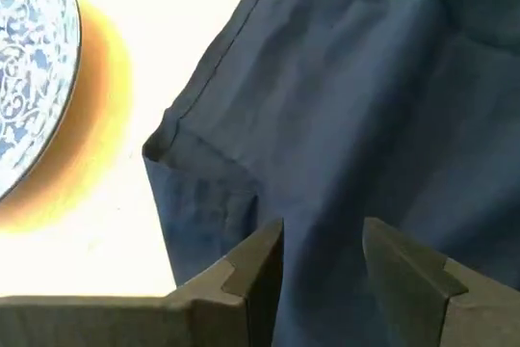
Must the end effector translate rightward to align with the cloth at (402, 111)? yes
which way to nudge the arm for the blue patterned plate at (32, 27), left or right left
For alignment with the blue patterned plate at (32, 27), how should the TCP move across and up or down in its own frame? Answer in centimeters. left: 21.1cm, up: 8.2cm
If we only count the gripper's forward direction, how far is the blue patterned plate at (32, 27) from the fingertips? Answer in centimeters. 16.3cm
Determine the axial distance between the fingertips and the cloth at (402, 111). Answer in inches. 2.4in
